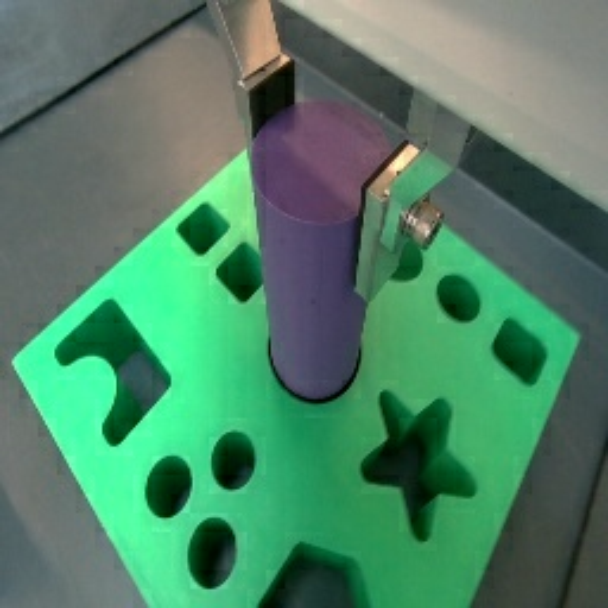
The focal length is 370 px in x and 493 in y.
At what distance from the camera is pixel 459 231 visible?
31.2 cm

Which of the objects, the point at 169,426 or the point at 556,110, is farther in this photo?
the point at 169,426

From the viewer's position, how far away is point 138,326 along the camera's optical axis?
0.693 ft

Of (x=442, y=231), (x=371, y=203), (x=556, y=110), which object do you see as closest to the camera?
(x=556, y=110)

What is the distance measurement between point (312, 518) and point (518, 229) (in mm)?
262

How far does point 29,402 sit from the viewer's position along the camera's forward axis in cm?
24.4

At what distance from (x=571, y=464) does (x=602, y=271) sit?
0.135 meters

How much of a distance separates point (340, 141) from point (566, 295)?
0.255 metres

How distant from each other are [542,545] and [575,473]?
0.146 ft

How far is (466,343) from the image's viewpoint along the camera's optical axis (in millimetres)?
211

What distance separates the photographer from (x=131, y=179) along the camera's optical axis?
33.3 cm

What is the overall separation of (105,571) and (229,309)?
0.427 feet

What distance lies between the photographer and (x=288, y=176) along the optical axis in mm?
120

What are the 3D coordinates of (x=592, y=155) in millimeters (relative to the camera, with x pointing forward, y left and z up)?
(62, -50, 19)

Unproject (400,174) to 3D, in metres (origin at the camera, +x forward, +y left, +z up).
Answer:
(0.103, -0.029, 0.027)

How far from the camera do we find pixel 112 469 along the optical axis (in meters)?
0.178

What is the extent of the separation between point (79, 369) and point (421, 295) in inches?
7.77

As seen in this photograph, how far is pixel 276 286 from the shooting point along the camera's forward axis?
140 mm

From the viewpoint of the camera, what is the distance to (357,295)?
14.1 cm

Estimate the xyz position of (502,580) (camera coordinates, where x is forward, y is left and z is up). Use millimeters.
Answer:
(206, -115, -117)

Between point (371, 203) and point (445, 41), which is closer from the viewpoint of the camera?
point (445, 41)

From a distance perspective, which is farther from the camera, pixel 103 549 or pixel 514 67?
pixel 103 549

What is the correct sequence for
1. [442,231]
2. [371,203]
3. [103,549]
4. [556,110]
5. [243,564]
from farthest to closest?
1. [442,231]
2. [103,549]
3. [243,564]
4. [371,203]
5. [556,110]
